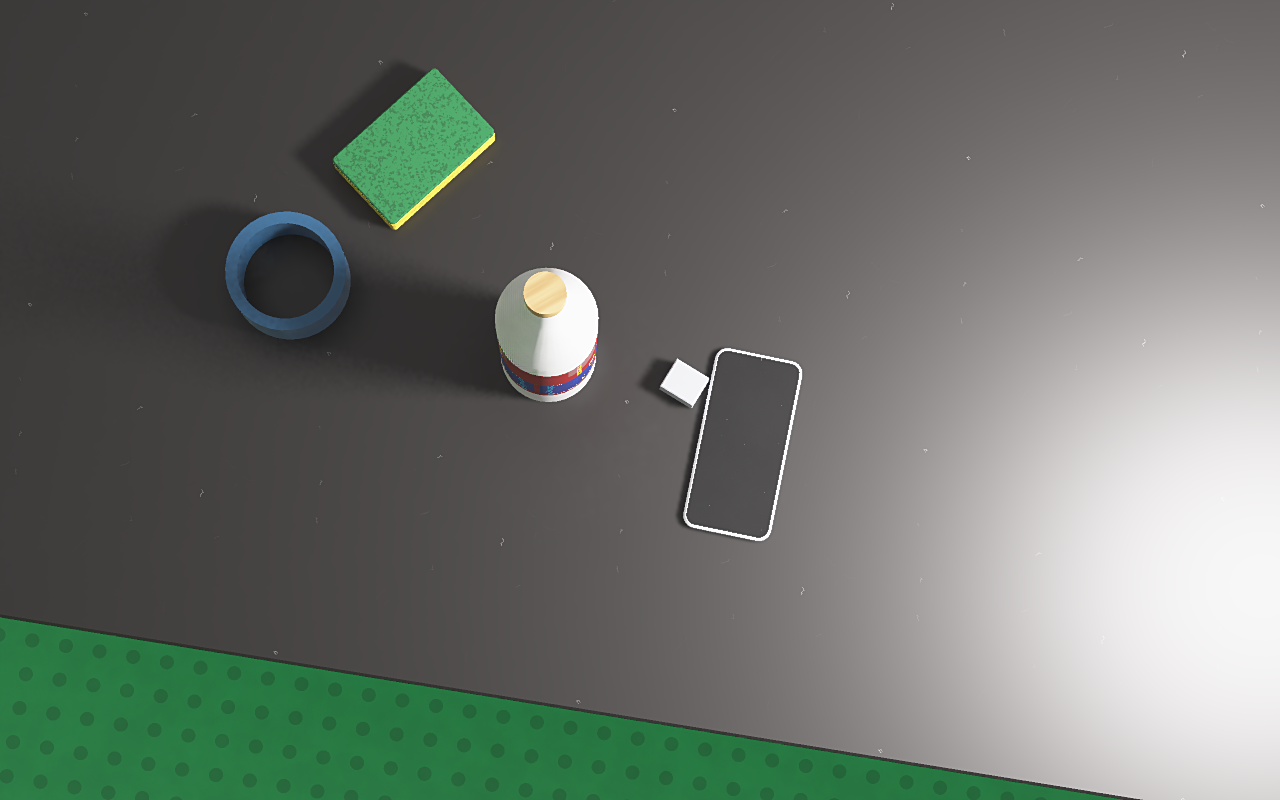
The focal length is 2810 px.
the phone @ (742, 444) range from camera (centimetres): 223
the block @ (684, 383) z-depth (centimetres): 223
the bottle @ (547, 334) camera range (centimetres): 202
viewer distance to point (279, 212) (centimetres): 221
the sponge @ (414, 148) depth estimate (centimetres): 224
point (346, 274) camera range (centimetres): 221
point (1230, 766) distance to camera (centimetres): 222
